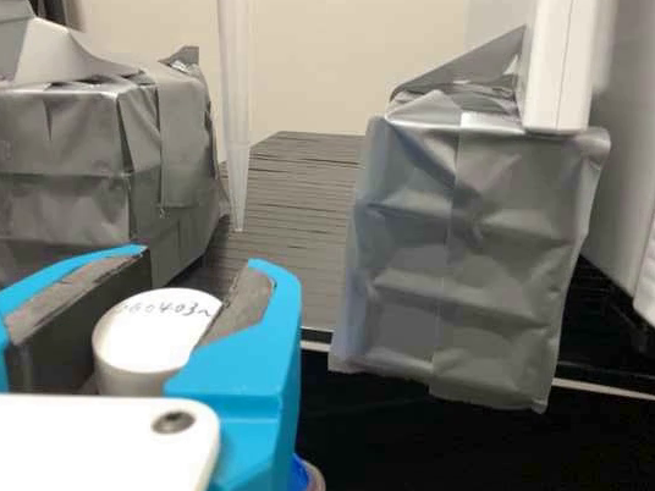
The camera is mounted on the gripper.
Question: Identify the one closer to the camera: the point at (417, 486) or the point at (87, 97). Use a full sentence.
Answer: Between the point at (417, 486) and the point at (87, 97), the lens is nearest to the point at (87, 97).

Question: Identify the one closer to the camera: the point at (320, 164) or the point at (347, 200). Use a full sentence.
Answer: Between the point at (320, 164) and the point at (347, 200), the lens is nearest to the point at (347, 200).

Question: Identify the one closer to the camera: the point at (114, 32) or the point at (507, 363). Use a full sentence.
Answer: Between the point at (114, 32) and the point at (507, 363), the lens is nearest to the point at (507, 363).

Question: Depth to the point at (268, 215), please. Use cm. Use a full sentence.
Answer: In this image, the depth of the point at (268, 215) is roughly 43.6 centimeters.

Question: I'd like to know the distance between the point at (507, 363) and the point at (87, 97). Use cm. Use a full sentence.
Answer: The distance separating the point at (507, 363) and the point at (87, 97) is roughly 22.3 centimeters.

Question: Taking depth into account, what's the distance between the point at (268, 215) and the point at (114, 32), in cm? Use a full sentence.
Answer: A string stretched from the point at (268, 215) to the point at (114, 32) would measure 77.6 centimeters.

